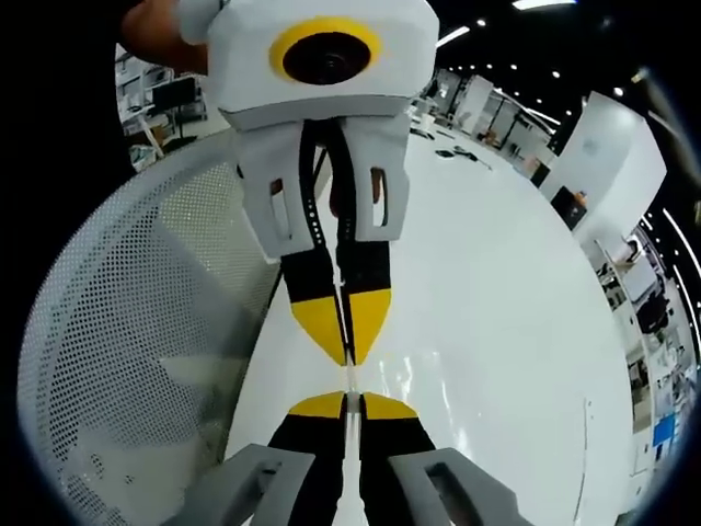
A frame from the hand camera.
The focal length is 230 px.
Operator: What's the as-the-crow-flies distance from pixel x=400, y=420 to the glossy table at pixel x=493, y=306?
1: 23 inches 2: 12 inches
Robot: 2: 12 inches
Operator: Which is the closer of the two, pixel x=400, y=420 or the glossy table at pixel x=493, y=306?
1: the glossy table at pixel x=493, y=306 2: pixel x=400, y=420
Robot: 2: pixel x=400, y=420
Operator: Camera-to-pixel x=473, y=376 range?
1: 6 inches 2: 9 inches
Robot: 2: 9 inches
Operator: i need the depth for pixel x=306, y=243
No need to be exact.
Robot: 4 inches.
Operator: Which of pixel x=341, y=341 and pixel x=494, y=212 is at the front, depth-wise?
1: pixel x=341, y=341 2: pixel x=494, y=212
Robot: 1: pixel x=341, y=341
